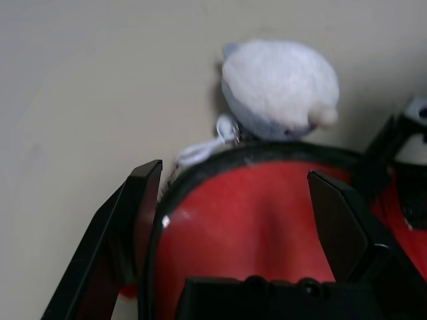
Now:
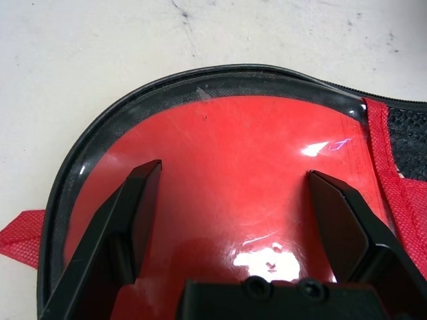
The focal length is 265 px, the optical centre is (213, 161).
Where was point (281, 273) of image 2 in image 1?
hidden
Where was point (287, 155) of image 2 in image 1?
hidden
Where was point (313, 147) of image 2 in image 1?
hidden
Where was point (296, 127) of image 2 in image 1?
hidden
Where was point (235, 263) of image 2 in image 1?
hidden
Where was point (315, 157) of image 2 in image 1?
hidden
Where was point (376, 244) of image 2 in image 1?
on the gripper
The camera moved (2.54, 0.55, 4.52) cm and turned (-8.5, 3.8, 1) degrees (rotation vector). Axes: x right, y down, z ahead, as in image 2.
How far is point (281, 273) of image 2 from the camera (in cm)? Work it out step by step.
Match in image 1: hidden, so can't triangulate
Estimated depth: about 11.0 cm
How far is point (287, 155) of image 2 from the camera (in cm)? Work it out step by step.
Match in image 1: hidden, so can't triangulate
Estimated depth: about 12.8 cm
